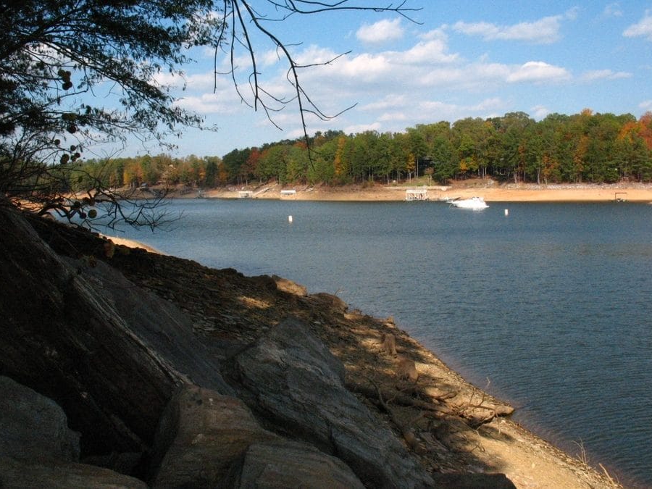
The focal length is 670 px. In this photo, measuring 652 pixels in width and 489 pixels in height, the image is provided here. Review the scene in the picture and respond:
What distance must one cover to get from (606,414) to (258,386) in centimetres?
851

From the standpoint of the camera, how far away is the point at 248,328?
9082 mm

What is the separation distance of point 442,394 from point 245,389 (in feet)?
20.6

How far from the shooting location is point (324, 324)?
12.9 meters

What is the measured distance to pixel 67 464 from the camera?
133 inches

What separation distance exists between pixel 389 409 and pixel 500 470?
158cm

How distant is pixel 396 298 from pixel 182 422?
1857 centimetres

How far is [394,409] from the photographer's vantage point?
8764 mm

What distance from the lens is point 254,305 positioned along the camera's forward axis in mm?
10982

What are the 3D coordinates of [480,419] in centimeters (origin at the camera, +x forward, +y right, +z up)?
(998, 231, -262)

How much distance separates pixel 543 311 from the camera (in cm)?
1988

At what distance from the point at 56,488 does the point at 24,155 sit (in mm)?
2082

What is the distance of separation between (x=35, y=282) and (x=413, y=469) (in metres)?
3.16

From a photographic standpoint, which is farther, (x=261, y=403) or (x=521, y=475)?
(x=521, y=475)

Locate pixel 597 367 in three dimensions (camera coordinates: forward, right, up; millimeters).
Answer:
(14157, 5754, -2613)

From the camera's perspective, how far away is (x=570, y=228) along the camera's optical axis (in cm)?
5385

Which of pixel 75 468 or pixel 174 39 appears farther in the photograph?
pixel 174 39

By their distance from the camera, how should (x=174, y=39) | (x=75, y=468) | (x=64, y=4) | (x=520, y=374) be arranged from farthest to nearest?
(x=520, y=374), (x=174, y=39), (x=64, y=4), (x=75, y=468)

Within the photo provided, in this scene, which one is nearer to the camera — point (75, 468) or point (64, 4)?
point (75, 468)

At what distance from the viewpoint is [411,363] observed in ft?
37.4

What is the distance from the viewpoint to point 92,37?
8.76 metres

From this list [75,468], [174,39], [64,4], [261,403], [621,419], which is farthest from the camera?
[621,419]

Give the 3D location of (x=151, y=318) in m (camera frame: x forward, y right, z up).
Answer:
(5.31, -1.38, -0.58)
